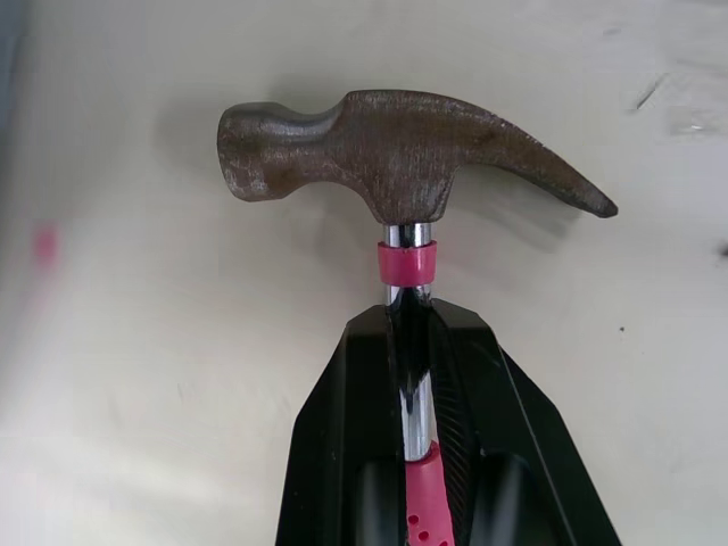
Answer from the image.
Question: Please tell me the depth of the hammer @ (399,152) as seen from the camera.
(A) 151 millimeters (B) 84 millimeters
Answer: (B) 84 millimeters

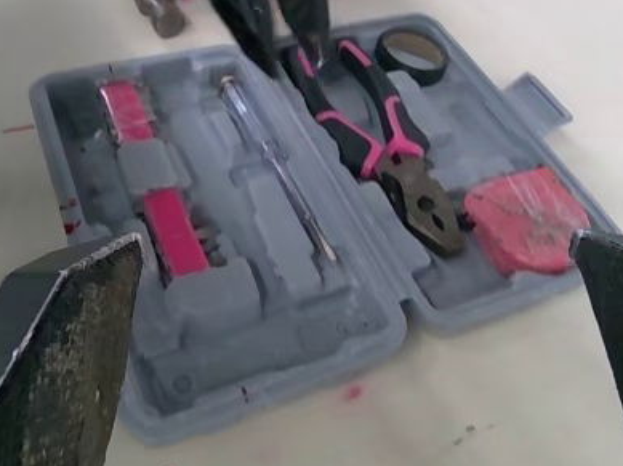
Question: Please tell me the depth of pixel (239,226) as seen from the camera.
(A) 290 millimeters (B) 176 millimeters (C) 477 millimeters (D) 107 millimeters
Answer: (A) 290 millimeters

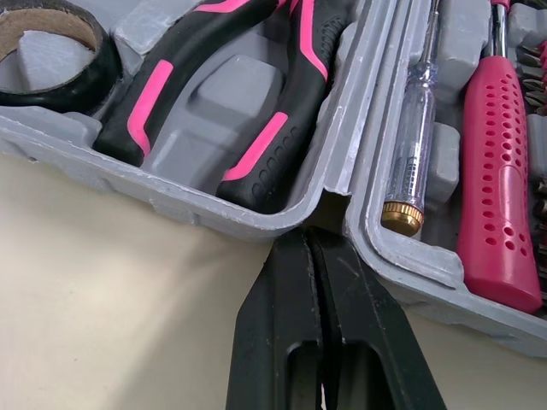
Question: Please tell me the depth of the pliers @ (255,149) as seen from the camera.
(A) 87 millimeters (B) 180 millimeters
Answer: (A) 87 millimeters

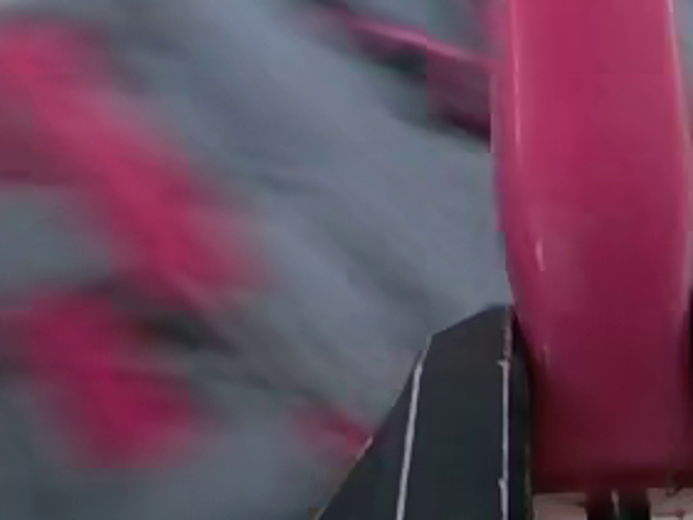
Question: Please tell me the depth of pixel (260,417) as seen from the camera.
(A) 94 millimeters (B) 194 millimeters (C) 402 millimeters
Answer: (B) 194 millimeters

